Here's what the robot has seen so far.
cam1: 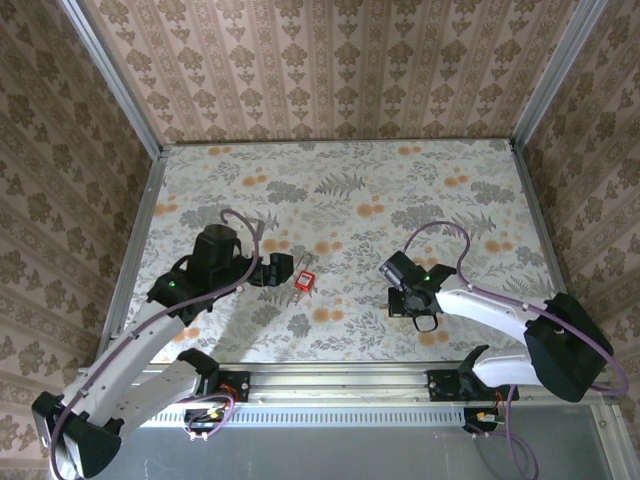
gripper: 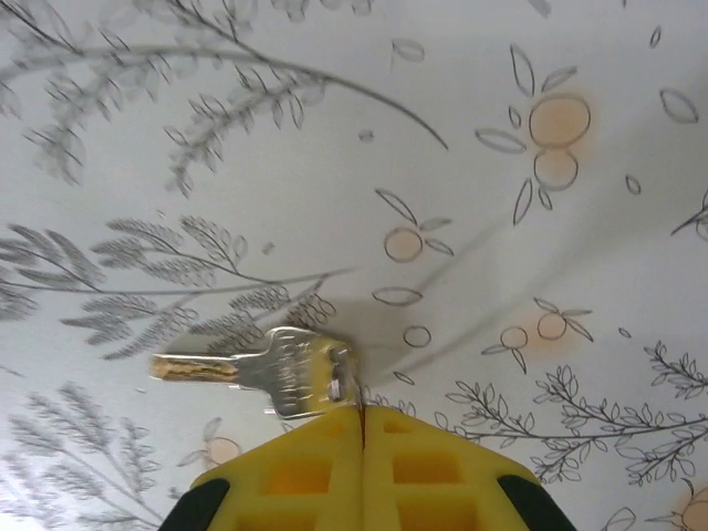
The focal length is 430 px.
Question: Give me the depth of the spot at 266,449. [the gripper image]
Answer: About 7.3 cm.

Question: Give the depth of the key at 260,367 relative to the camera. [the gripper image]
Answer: I'd estimate 10.9 cm.

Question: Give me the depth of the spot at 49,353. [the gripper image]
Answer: Depth: 11.2 cm.

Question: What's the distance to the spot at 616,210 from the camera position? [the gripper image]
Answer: Looks like 9.5 cm.

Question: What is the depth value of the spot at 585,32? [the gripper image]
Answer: 8.8 cm or so.

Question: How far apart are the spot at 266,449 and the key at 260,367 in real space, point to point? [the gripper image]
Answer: Roughly 3.8 cm in a straight line.

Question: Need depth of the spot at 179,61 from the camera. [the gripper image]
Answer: The camera is 9.4 cm from the spot at 179,61.

